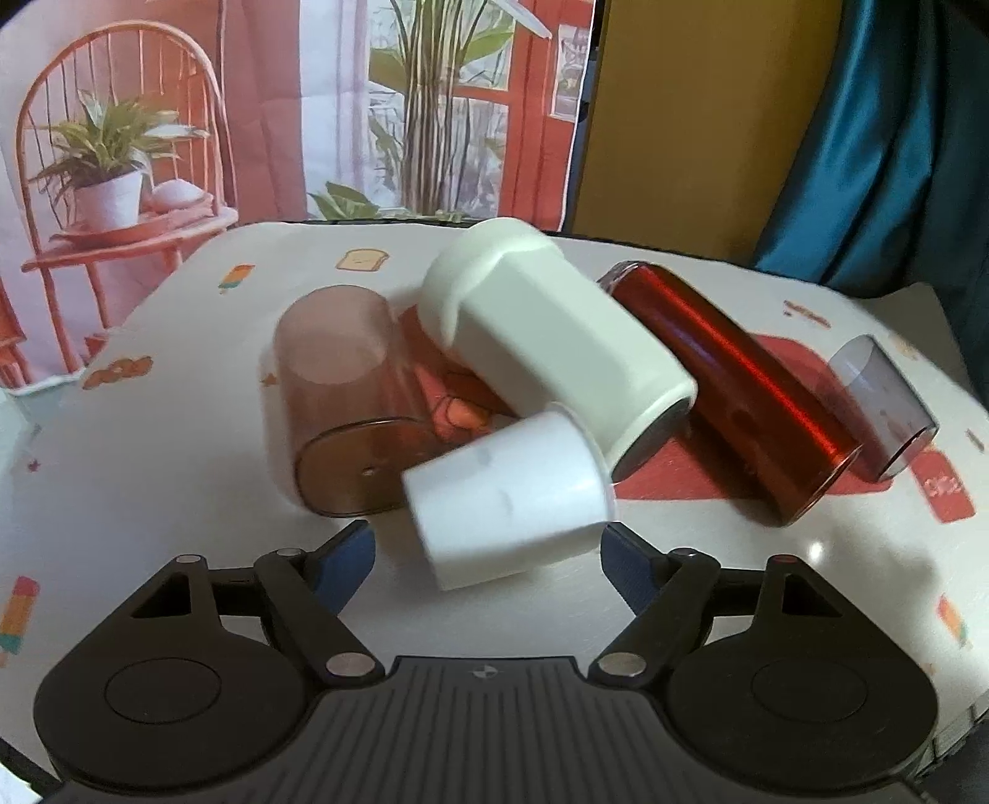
To make the white paper cup located at (523,498)'s bounding box enclose the brown translucent cup located at (355,403) as well, do you extend it on the right or left side?
Left.
In the camera's image, would moving the brown translucent cup located at (355,403) straight to the right head it toward the white paper cup located at (523,498)?
Yes.
